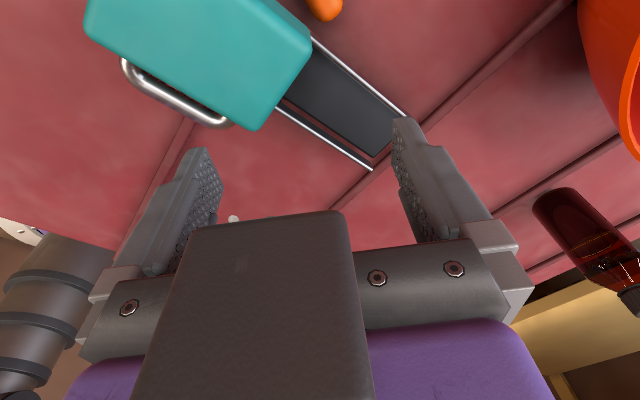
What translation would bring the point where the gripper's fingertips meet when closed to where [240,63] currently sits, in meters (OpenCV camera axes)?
(-0.029, -0.042, -0.015)

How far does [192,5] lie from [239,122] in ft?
0.18

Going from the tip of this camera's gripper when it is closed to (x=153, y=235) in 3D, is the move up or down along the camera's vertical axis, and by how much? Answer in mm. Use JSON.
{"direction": "down", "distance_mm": 37}

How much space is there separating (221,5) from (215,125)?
0.08 meters

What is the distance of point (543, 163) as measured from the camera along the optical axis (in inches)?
11.49

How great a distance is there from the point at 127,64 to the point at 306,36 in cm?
10.2

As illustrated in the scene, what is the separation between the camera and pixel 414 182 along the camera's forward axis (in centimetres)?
11.0

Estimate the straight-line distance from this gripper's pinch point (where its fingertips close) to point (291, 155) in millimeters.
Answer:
113

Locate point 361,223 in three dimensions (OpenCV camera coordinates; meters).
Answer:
(0.048, 0.027, 0.337)

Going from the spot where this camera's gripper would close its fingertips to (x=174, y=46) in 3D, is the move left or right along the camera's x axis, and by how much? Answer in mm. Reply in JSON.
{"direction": "left", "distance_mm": 57}

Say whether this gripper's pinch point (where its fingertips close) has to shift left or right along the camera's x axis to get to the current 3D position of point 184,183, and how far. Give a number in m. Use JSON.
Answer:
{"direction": "left", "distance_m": 0.049}

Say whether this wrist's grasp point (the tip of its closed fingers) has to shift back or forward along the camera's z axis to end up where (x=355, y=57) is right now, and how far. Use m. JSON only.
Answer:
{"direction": "forward", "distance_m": 0.055}

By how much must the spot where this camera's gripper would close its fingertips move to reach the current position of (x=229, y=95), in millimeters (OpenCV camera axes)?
(-38, -30, -5)

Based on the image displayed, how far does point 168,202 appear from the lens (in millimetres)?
117

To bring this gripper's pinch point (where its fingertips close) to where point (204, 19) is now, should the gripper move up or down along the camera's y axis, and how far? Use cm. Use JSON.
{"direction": "up", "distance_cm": 5.5}

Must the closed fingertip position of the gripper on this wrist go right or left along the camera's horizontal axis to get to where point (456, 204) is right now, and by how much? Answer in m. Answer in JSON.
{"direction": "right", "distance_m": 0.054}

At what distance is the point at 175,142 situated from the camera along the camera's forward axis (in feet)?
0.79

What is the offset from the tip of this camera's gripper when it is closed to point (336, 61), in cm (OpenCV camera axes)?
(2.0, -6.3, 2.8)

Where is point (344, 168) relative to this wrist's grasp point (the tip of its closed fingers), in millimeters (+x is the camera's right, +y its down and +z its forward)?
(33, -6, 124)

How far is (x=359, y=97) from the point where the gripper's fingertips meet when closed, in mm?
86
